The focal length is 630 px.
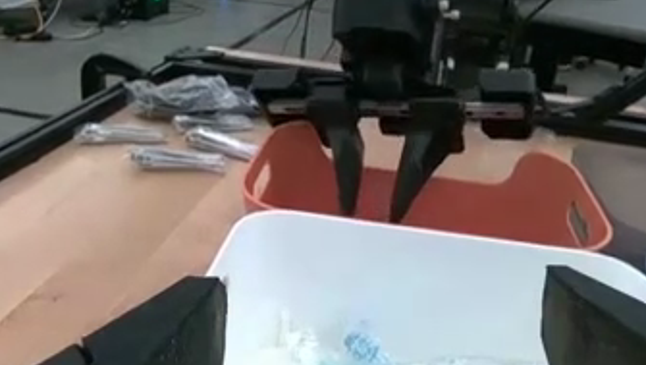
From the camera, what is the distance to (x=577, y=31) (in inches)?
40.24

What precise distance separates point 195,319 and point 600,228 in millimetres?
290

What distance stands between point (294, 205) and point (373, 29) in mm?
151

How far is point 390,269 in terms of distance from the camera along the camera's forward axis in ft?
1.029

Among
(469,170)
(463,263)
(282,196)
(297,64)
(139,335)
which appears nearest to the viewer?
(139,335)

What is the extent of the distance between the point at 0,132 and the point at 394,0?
242.6cm

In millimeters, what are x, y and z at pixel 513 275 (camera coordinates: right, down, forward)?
(93, 45, 303)

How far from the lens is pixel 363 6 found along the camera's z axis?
35.1 centimetres

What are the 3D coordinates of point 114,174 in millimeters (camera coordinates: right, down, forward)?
(-172, -6, 517)

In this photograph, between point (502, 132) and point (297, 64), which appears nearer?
point (502, 132)

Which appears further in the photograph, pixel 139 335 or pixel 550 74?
pixel 550 74

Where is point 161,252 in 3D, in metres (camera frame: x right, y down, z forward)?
(-0.109, 0.047, 0.420)

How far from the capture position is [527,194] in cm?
43.9

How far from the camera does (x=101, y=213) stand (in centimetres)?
45.9

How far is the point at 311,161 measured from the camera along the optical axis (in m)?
0.453

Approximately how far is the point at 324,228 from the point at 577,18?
88.3 cm

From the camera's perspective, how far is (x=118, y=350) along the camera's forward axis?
73 mm

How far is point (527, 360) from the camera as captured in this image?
0.323 m

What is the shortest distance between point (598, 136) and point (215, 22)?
3300mm

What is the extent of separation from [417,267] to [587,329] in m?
0.222

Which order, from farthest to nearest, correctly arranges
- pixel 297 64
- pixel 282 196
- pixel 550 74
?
pixel 550 74 > pixel 297 64 > pixel 282 196

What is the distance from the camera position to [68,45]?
11.574ft

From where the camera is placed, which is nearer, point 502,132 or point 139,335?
point 139,335
